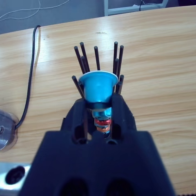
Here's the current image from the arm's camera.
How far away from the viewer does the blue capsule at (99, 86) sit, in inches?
3.8 inches
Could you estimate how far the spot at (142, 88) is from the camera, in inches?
12.4 inches
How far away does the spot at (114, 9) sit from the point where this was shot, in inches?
59.5 inches
